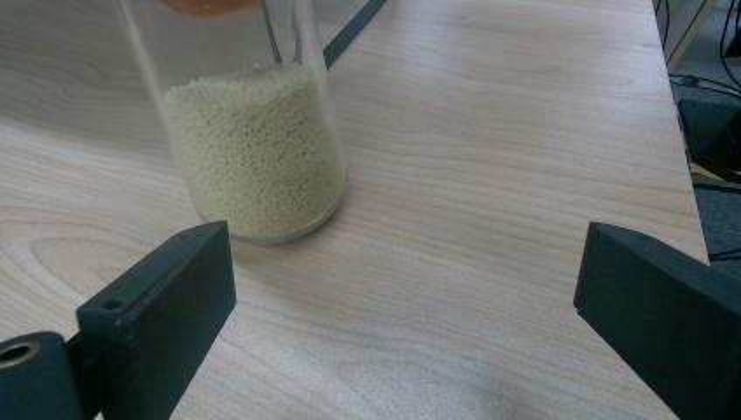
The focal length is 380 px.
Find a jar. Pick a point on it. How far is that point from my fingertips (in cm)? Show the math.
Where the fingertips would meet: at (399, 232), depth ≈ 11.2 cm
Jar: at (229, 56), depth ≈ 8.4 cm
Forward = object depth − fingertip depth = 8.4 − 11.2 = -2.8 cm
Right of the fingertips ≈ -4.0 cm
Down from the fingertips ≈ -4.1 cm
Straight-line distance = √(forward² + right² + down²) = √((-2.8)² + (-4.0)² + (-4.1)²) = 6.4 cm
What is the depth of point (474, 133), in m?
0.151
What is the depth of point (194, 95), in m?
0.086
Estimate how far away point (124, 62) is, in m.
0.204
